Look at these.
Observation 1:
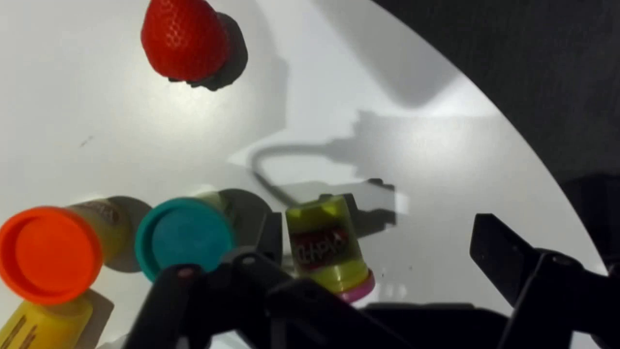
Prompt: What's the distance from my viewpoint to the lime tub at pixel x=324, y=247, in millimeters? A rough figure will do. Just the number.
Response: 198

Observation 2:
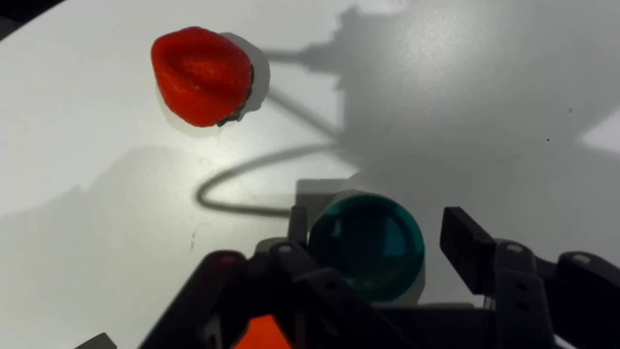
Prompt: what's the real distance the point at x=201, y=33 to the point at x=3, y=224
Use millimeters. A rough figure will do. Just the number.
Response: 168

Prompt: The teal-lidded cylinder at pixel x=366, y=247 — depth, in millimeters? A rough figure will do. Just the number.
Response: 158

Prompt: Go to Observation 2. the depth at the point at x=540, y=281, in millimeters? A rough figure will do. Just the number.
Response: 97

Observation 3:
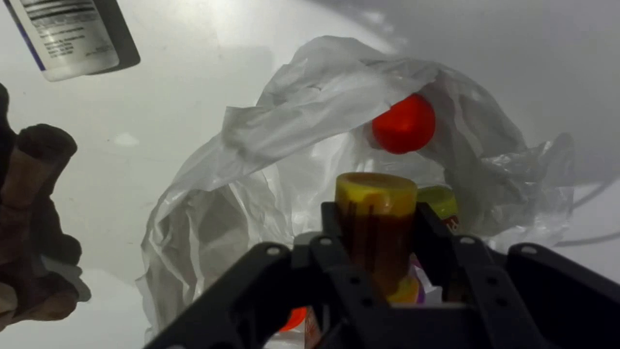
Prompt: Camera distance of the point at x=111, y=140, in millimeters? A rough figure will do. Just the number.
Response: 290

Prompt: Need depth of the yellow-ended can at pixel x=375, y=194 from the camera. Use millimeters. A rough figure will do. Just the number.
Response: 145

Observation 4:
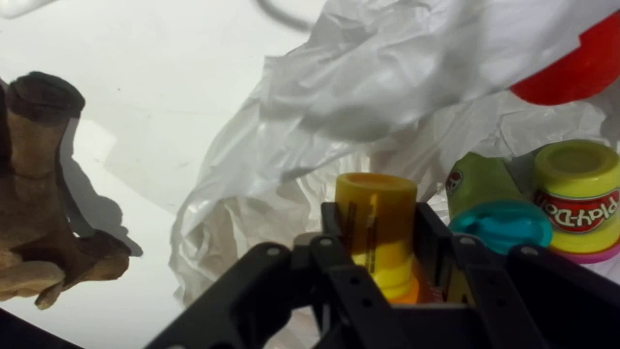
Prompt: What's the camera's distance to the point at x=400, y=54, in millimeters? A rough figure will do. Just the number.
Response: 117

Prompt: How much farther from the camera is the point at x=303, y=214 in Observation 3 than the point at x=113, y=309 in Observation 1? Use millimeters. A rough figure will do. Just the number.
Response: 63

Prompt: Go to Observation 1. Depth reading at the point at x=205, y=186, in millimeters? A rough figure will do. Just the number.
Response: 234

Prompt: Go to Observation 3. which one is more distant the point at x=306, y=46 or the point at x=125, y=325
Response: point at x=125, y=325

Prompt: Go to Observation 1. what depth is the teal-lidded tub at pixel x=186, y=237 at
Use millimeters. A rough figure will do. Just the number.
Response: 188

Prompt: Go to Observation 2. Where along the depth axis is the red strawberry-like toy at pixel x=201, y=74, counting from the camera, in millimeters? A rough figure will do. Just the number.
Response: 156

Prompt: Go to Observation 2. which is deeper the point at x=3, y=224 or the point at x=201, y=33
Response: point at x=3, y=224

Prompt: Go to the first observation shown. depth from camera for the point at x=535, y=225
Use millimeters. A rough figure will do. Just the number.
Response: 243

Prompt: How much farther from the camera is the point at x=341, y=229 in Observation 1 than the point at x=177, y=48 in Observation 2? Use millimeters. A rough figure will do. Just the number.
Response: 48

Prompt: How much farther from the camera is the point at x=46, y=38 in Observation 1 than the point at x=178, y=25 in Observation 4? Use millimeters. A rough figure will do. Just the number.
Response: 29

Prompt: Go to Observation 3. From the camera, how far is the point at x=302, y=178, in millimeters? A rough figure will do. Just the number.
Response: 297

